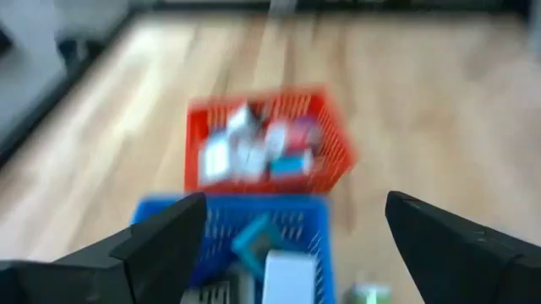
> Gripper aimed at the blue tray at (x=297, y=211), within 3 centimeters?
Options: No | Yes
No
> Compute the distance along the gripper's forward axis from the finger tips to the blue tray.
Options: 9.2 centimeters | 19.5 centimeters
9.2 centimeters
